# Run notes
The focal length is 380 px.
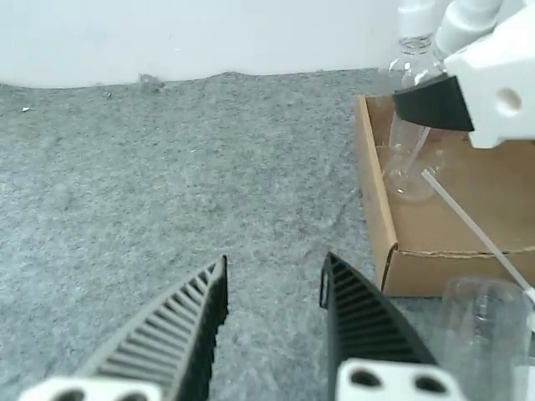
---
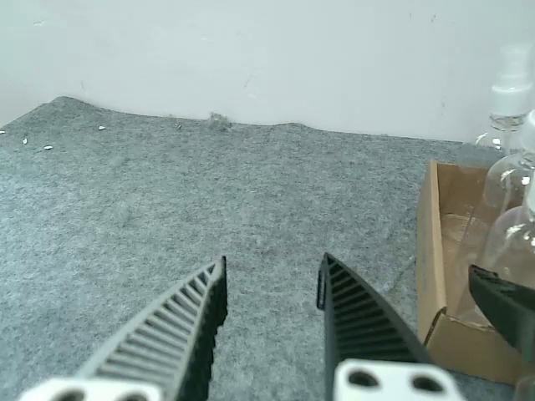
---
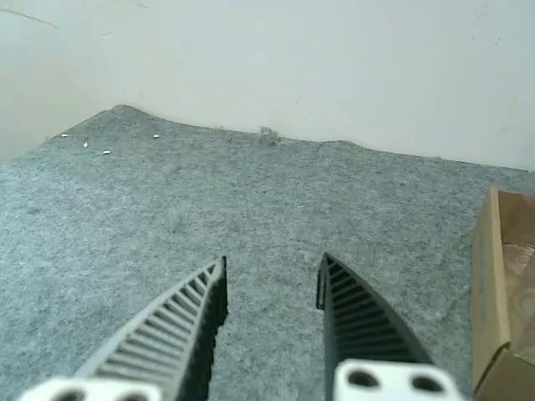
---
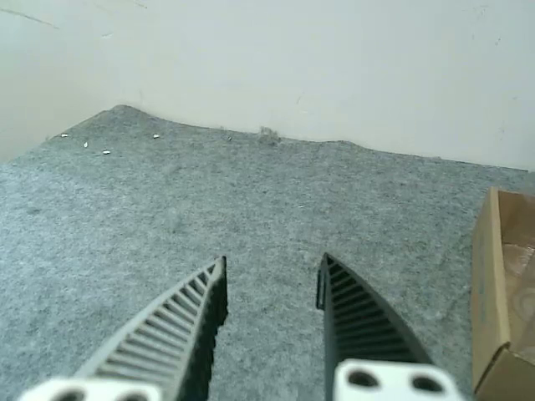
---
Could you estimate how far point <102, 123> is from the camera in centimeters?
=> about 53.8 cm
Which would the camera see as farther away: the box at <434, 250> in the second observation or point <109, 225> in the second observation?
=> point <109, 225> in the second observation
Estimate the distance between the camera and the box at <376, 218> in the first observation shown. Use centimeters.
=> about 23.4 cm
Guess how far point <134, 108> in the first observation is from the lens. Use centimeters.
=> about 43.2 cm
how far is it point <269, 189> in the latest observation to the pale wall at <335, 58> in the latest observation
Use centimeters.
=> about 16.9 cm
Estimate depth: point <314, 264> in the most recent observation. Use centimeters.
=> about 30.4 cm
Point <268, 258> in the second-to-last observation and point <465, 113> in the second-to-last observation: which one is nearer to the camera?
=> point <268, 258> in the second-to-last observation
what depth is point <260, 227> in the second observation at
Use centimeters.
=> about 32.8 cm
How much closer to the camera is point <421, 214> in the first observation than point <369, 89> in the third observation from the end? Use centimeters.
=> 15.3 cm
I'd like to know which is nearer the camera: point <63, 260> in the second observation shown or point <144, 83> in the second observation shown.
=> point <63, 260> in the second observation shown
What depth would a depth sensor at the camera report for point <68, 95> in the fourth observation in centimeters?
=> about 60.1 cm
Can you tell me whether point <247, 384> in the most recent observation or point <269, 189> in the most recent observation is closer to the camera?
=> point <247, 384> in the most recent observation
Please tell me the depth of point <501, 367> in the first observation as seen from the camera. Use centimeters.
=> about 20.0 cm
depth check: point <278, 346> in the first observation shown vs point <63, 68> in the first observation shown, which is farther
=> point <63, 68> in the first observation shown
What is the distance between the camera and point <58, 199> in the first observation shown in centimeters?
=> about 33.6 cm
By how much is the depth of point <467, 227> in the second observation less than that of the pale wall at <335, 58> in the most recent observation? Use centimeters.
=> 11.2 cm
